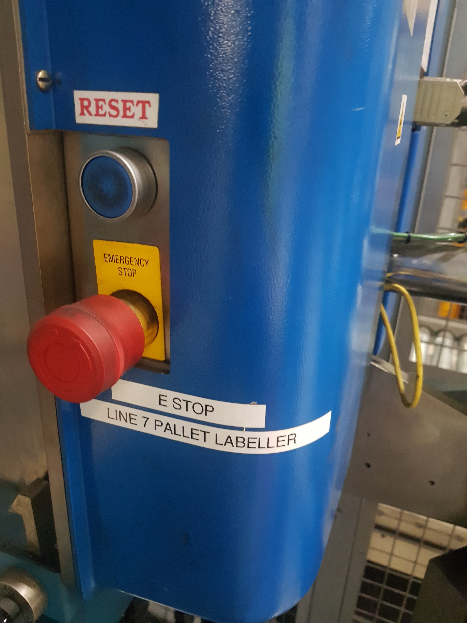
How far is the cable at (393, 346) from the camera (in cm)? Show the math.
Opposite edges: (386, 283), (416, 406)
Physical size: about 8.9 cm
Size in the image = sqrt((416 - 386)^2 + (406 - 283)^2) = 127 px
Focal length: about 470 px
Distance from the camera = focal length * physical size / size in the image = 470 * 8.9 / 127 = 32.9 cm
